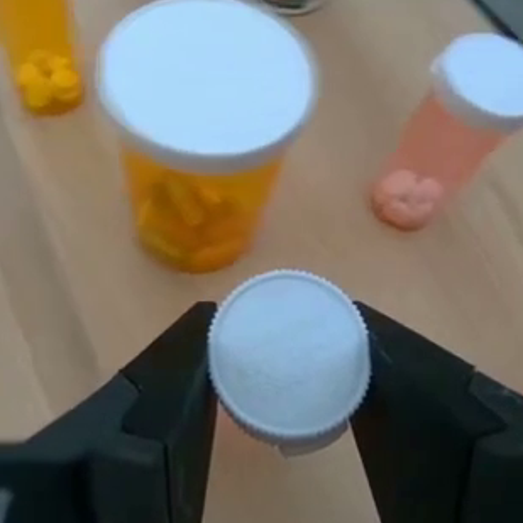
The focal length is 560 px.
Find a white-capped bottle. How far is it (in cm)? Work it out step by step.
Location: (285, 357)
Endpoints: (228, 296), (349, 417)
Size in the image = √((349 - 228)² + (417 - 296)²) = 171 px
True size ≈ 2.7 cm
Depth = focal length · true size / size in the image = 560 · 2.7 / 171 = 8.8 cm
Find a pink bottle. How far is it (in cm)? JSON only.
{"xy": [461, 126], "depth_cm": 13.4}
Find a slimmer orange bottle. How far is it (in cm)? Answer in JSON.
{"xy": [26, 21], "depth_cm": 15.2}
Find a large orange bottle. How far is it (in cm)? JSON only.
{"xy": [203, 132], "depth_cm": 10.8}
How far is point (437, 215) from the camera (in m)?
0.18
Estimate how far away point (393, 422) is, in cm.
8.1
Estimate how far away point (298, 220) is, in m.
0.18
